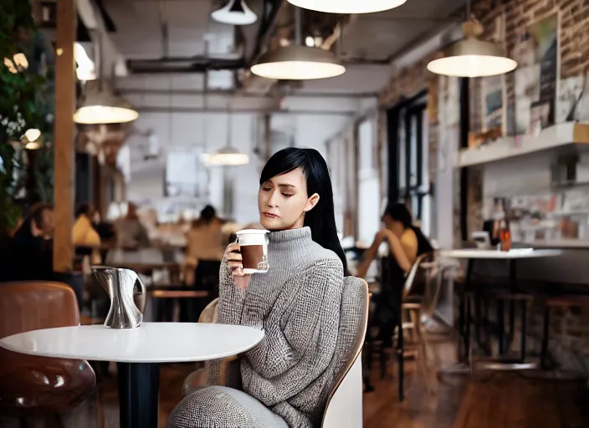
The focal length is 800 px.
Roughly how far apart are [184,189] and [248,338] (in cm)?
309

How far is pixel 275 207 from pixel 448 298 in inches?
95.5

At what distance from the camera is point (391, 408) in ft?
14.4

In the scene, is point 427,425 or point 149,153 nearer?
point 427,425

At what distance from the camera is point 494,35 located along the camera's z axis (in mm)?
4551

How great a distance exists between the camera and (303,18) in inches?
189

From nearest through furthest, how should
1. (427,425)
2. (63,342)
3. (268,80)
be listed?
(63,342)
(427,425)
(268,80)

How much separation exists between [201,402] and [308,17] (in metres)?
3.19

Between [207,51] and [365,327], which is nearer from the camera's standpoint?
[365,327]

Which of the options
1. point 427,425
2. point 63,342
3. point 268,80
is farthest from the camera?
point 268,80

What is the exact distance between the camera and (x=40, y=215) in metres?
4.93

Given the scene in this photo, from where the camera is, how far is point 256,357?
2.22 m

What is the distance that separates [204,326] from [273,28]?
2.96 m

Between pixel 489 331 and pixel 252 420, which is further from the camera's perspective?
pixel 489 331

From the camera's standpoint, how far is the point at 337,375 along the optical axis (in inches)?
89.7

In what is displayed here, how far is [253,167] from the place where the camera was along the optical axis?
4938 millimetres

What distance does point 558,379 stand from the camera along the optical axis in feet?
14.1

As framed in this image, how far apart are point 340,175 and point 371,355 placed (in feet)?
3.55

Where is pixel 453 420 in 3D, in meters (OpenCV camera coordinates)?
(0.83, 1.07, 4.18)

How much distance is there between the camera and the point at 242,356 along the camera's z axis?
2291 mm

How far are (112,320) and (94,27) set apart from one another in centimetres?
316

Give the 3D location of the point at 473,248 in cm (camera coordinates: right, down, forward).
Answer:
(103, 20, 463)

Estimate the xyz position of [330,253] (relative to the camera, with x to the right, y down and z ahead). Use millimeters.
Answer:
(108, 118, 2375)
